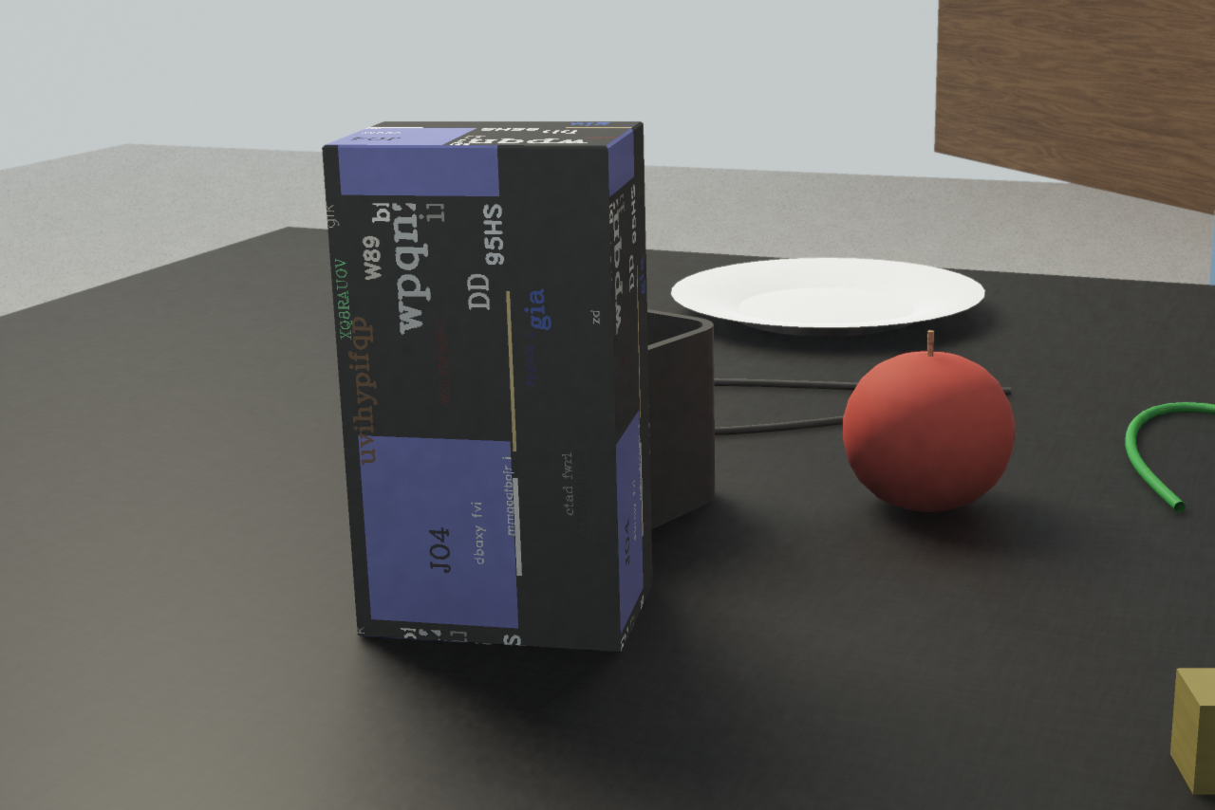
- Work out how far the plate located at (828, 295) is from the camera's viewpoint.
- 1054 millimetres.
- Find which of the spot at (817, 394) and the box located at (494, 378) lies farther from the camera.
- The spot at (817, 394).
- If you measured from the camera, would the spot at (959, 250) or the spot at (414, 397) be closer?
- The spot at (414, 397).
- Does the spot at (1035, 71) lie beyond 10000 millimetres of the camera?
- No.
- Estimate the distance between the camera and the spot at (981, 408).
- 666 millimetres.
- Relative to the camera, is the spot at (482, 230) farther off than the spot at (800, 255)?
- No.
